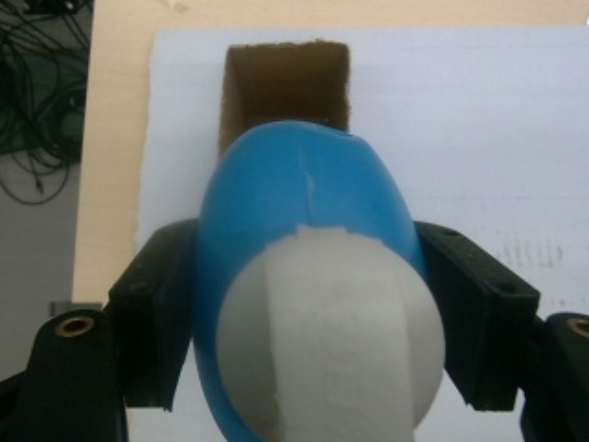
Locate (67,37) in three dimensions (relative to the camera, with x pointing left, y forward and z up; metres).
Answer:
(0.740, 1.243, 0.597)

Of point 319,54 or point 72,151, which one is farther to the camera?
point 72,151

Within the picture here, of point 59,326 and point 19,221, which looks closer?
point 59,326

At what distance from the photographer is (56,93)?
3.988 ft

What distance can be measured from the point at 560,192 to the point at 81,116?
1.254 m

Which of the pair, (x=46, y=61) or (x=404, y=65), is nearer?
(x=404, y=65)

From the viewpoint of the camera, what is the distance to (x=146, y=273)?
2.94 inches

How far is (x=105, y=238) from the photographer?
18.76 inches

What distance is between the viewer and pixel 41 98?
1.214 metres

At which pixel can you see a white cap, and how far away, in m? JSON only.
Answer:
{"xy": [330, 336], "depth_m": 0.056}

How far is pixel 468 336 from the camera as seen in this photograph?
80 mm

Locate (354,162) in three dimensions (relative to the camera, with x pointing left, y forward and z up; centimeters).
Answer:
(-1.3, 9.2, 1.3)

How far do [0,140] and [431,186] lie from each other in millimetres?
1355

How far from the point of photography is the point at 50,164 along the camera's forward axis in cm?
122.6

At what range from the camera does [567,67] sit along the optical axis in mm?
473

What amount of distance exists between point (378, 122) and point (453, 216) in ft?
0.434

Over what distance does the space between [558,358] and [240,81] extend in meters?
0.344

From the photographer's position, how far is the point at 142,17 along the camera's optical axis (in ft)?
1.644
